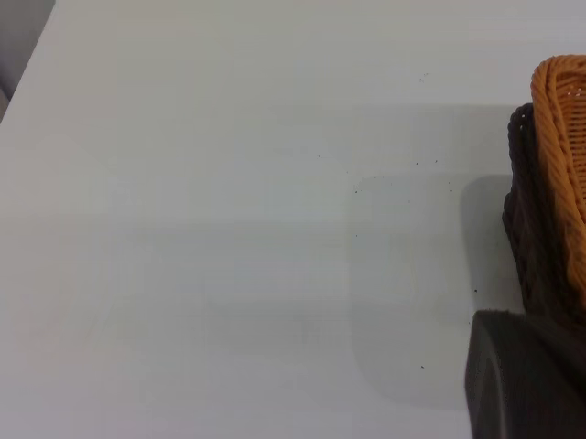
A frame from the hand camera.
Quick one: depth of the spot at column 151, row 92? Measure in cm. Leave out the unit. 56.6
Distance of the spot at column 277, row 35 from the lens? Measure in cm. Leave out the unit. 61.7
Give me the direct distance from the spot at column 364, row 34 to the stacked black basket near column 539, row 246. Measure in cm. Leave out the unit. 35.4
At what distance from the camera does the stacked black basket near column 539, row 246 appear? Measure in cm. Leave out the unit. 36.1
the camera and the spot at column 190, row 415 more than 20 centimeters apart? yes
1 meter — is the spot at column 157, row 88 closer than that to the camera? yes
